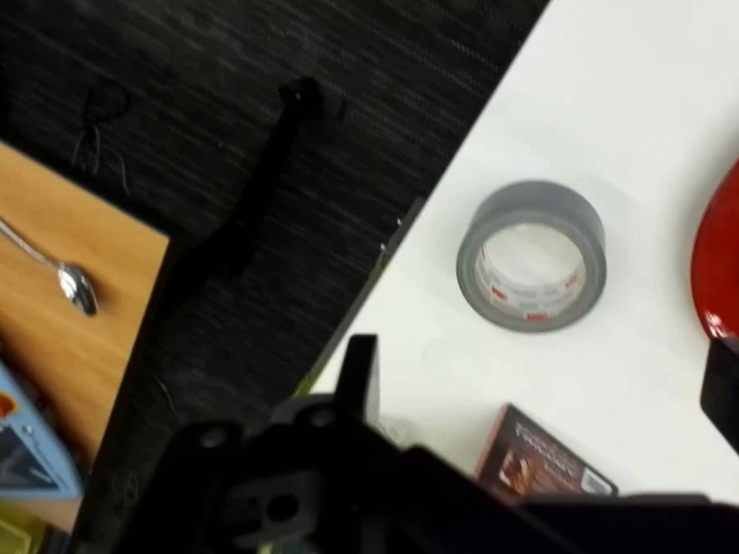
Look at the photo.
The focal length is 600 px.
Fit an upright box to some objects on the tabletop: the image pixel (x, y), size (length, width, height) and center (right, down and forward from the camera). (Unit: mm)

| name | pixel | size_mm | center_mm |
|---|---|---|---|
| gray duct tape roll | [531, 255] | [98, 98, 48] | [118, -18, 421] |

